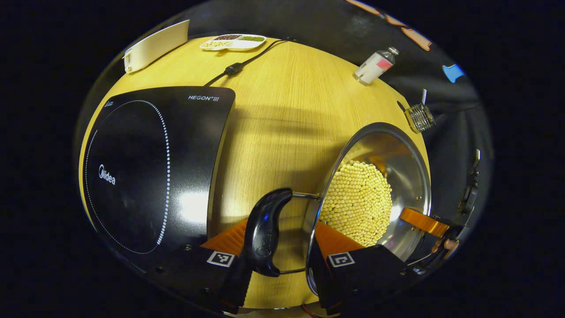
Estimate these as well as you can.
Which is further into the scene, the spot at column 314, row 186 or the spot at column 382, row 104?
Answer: the spot at column 382, row 104
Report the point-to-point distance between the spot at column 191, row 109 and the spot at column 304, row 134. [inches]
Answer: ~5.5 inches
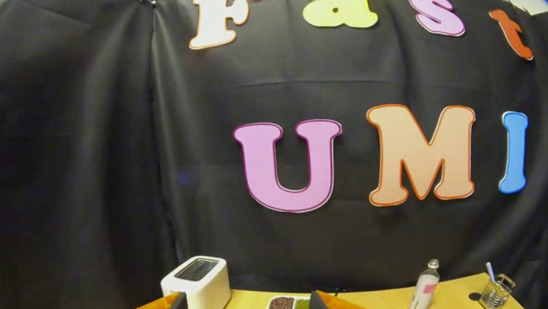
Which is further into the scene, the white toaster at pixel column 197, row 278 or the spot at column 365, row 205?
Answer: the spot at column 365, row 205
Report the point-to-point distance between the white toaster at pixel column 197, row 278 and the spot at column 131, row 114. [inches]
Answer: ~22.4 inches
